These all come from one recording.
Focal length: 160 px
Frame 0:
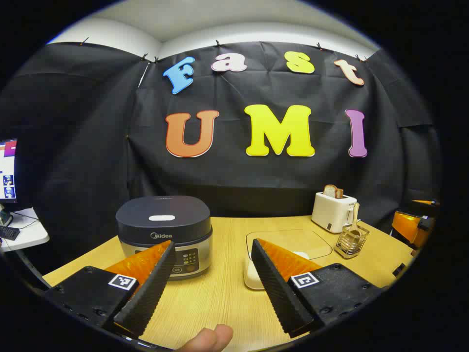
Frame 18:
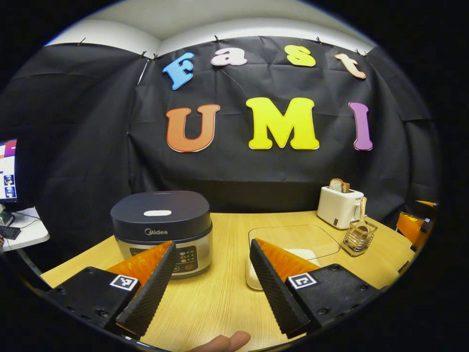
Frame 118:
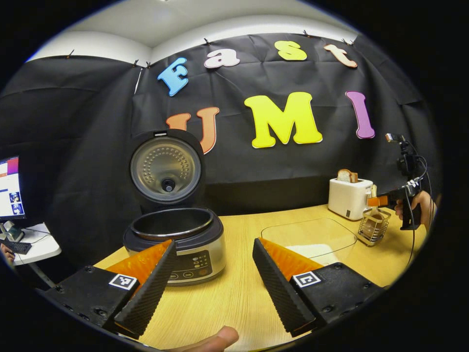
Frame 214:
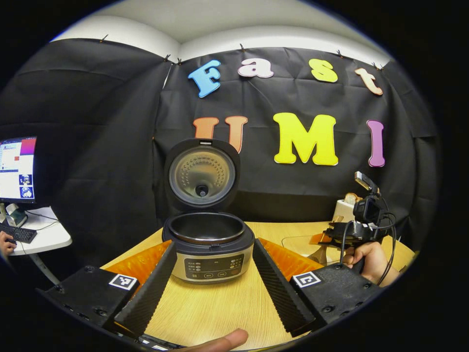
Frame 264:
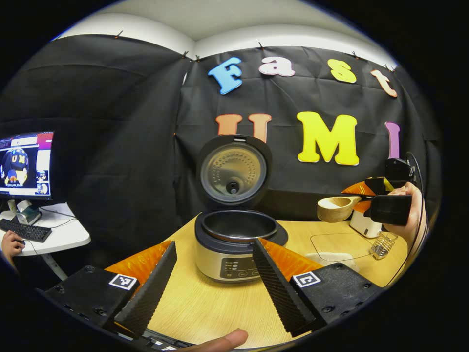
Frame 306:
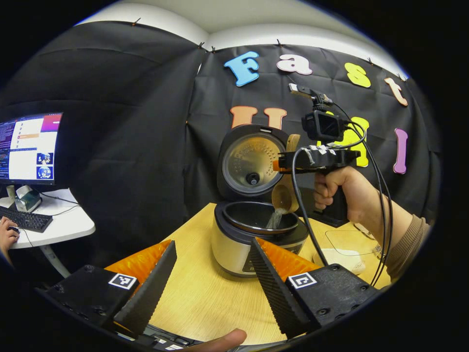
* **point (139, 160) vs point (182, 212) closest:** point (139, 160)
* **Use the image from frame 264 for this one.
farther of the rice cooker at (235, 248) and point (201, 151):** point (201, 151)
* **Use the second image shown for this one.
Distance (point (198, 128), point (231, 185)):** 35.9cm
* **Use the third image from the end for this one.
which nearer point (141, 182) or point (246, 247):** point (246, 247)
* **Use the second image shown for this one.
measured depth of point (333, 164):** 59.5cm
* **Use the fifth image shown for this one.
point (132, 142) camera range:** 68.9cm
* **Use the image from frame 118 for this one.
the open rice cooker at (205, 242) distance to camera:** 21.8cm
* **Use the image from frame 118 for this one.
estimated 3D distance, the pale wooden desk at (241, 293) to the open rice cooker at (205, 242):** 14.2cm
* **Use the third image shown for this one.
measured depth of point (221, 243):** 24.7cm
